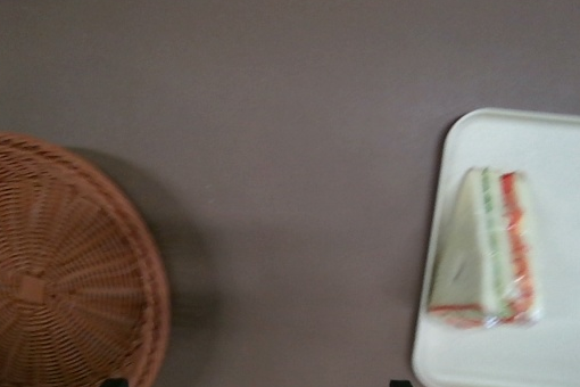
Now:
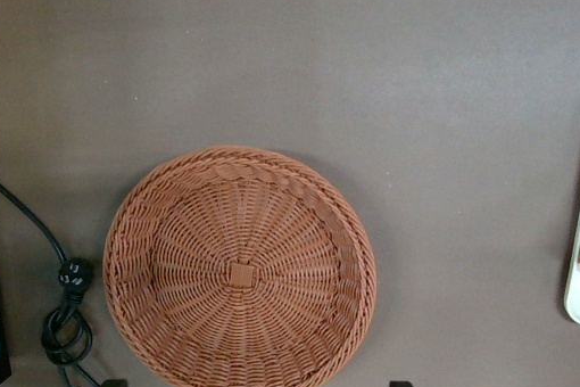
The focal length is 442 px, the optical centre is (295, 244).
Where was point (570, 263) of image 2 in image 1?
[418, 310]
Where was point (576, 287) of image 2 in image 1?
[423, 341]
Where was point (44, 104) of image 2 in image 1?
out of view
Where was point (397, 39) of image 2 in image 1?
[221, 34]
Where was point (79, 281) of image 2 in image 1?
out of view
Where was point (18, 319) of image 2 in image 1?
out of view
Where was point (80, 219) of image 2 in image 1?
out of view
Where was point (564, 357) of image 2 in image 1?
out of view
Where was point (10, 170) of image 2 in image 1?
out of view
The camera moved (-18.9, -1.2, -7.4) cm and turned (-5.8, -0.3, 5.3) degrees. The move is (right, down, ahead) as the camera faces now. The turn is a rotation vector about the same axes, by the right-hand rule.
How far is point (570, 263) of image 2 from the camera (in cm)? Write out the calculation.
Match in image 1: (418, 310)
Lens distortion: small
With the camera's turn undone = (418, 310) rotated by (5.8, 0.3, -5.3) degrees = (423, 253)
Shift in x = 423 - 570 = -147 px
Pixels from centre = 423 - 295 = 128 px
Depth = (focal length * move right - pixels from centre * move ahead) / shift = (442 * (-18.9) - 128 * (-7.4)) / (-147) = (-8353.8 - (-947.2)) / (-147) = -7406.6 / (-147) = 50.4 cm
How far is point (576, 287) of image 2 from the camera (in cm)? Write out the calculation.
Match in image 1: (423, 341)
Lens distortion: small
With the camera's turn undone = (423, 341) rotated by (5.8, 0.3, -5.3) degrees = (430, 283)
Shift in x = 430 - 576 = -146 px
Pixels from centre = 430 - 295 = 135 px
Depth = (focal length * move right - pixels from centre * move ahead) / shift = (442 * (-18.9) - 135 * (-7.4)) / (-146) = (-8353.8 - (-999)) / (-146) = -7354.8 / (-146) = 50.4 cm
